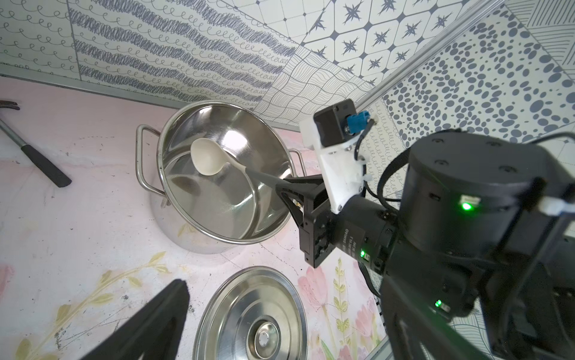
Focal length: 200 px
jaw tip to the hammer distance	45 centimetres.
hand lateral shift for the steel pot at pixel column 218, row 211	Left by 16 centimetres.
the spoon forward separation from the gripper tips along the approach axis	34 centimetres.
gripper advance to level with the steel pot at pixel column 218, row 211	33 centimetres.
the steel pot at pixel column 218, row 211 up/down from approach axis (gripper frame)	Down by 20 centimetres.
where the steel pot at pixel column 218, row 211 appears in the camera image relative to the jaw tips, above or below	Above.
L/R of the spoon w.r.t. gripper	Left.
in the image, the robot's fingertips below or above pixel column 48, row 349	Above.
